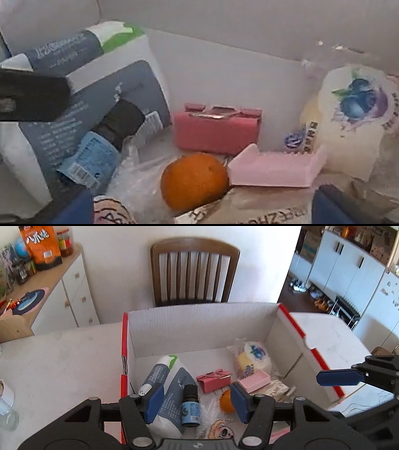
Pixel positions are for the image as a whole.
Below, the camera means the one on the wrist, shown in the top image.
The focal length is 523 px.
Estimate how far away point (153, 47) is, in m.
0.393
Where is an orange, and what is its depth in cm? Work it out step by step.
Pixel: (193, 181)
Opposite edges: (159, 193), (226, 167)
Size in the image = √((226 - 159)² + (193 - 167)²) = 72 px
True size ≈ 3.9 cm
Depth = focal length · true size / size in the image = 523 · 3.9 / 72 = 28.3 cm
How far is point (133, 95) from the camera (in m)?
0.323
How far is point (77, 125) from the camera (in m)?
0.306
